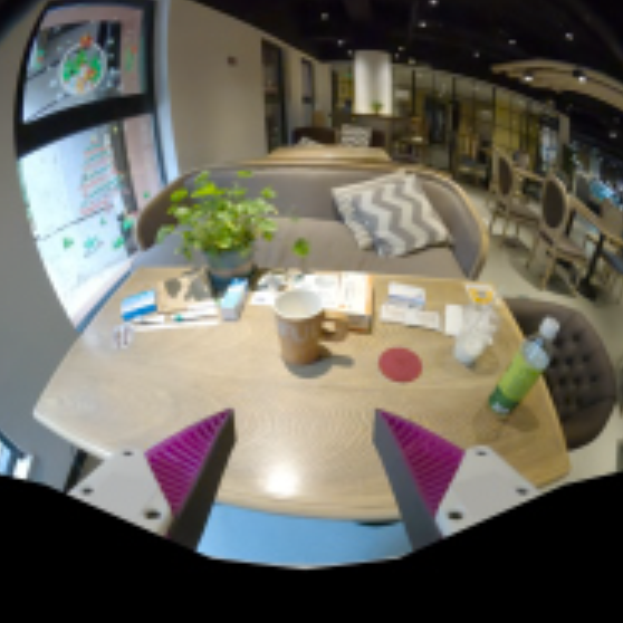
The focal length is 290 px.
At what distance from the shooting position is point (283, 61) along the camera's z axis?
3.21 meters

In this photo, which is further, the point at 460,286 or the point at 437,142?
the point at 437,142

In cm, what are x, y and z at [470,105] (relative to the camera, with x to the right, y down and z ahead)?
(344.3, -436.1, 431.6)

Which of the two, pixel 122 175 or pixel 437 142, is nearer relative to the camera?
pixel 122 175

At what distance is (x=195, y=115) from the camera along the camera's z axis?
5.701 feet

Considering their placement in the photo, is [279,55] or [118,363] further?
[279,55]

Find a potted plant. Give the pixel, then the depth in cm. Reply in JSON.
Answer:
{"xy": [226, 226], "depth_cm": 63.8}

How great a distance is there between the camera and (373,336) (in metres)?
0.62

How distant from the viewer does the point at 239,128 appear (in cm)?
248.1

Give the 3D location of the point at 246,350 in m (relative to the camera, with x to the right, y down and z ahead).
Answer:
(-0.135, 0.080, 0.593)

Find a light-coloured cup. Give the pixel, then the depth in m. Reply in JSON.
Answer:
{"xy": [299, 329], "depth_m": 0.491}

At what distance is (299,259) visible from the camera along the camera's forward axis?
1.31 meters

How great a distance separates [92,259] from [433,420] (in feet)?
5.43

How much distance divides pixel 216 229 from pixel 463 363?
2.070ft

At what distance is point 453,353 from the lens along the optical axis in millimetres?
574

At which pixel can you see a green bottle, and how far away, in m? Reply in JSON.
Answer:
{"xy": [524, 370], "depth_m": 0.370}

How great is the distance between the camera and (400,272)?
4.086ft

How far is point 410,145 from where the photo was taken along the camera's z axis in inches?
175.15

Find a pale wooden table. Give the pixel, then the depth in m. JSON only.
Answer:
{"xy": [299, 433], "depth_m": 0.448}

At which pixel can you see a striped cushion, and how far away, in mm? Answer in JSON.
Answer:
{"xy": [390, 216], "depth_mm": 1318}

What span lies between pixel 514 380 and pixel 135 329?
2.681 ft

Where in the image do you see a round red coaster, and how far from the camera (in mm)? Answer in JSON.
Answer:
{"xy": [403, 363], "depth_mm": 560}

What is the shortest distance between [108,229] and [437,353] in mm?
1699
